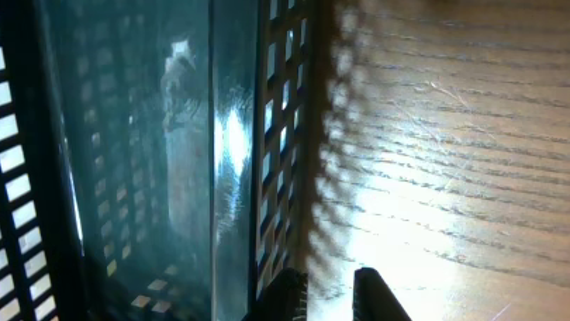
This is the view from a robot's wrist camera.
Input: how far is it pixel (424, 16) to pixel (546, 100)
(A) 31 millimeters (B) 45 millimeters
Output: B
Input: What distance separates pixel (279, 306) from the camera?
(A) 80 millimeters (B) 29 millimeters (C) 49 millimeters (D) 133 millimeters
Output: A
Input: Find how much deeper pixel (79, 279) is than pixel (546, 100) in this image.
(A) 96 millimeters (B) 51 millimeters (C) 27 millimeters (D) 15 millimeters
Output: A
